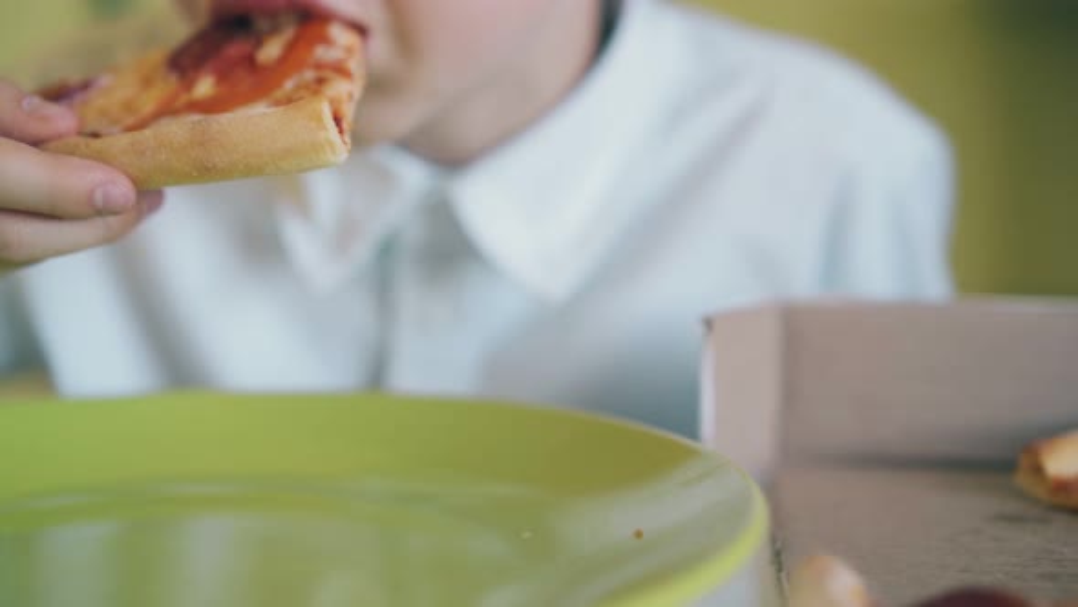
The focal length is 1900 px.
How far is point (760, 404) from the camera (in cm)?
64.2
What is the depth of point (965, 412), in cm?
64.4
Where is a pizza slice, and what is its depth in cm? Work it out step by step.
Location: (225, 101)
Edge pixels: (46, 145), (364, 75)
Span in the image = sqrt((364 - 46)^2 + (145 - 75)^2) = 326 px
True span ≈ 10.8 cm
Distance = focal length * true span / span in the image = 1900 * 10.8 / 326 = 62.9 cm
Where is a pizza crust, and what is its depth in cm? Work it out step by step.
Location: (218, 145)
Edge pixels: (46, 149), (342, 138)
Span in the image = sqrt((342 - 46)^2 + (149 - 138)^2) = 296 px
True span ≈ 8.8 cm
Distance = focal length * true span / span in the image = 1900 * 8.8 / 296 = 56.5 cm
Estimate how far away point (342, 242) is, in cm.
86.0
